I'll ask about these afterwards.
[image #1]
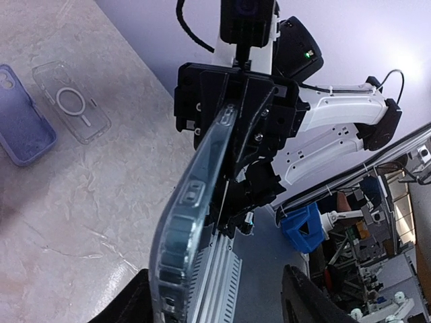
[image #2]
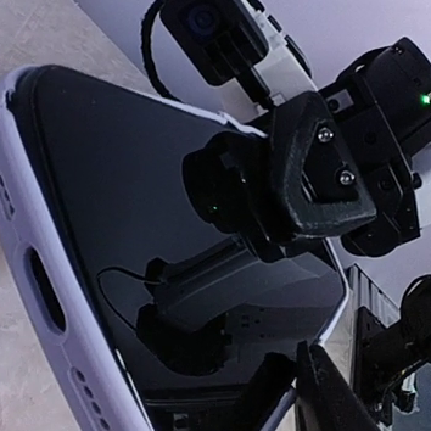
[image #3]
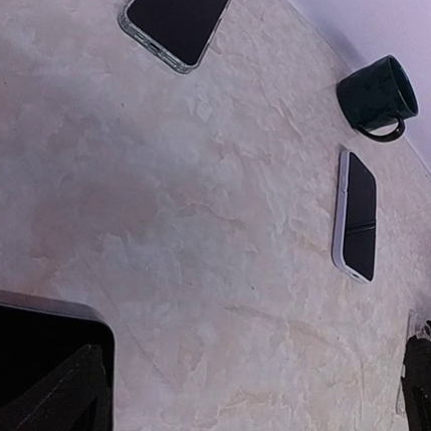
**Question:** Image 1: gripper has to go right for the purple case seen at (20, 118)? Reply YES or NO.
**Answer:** NO

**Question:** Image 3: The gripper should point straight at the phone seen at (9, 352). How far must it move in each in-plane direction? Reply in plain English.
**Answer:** Move 4.4 inches to the left and 1.4 inches down.

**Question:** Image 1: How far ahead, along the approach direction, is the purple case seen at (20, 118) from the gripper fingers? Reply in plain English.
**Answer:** Something like 6.8 inches.

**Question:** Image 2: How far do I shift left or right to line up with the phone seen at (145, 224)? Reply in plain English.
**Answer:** 0.6 inches to the left, more or less.

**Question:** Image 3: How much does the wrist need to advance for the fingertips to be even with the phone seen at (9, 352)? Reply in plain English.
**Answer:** Around 0.7 inches forward.

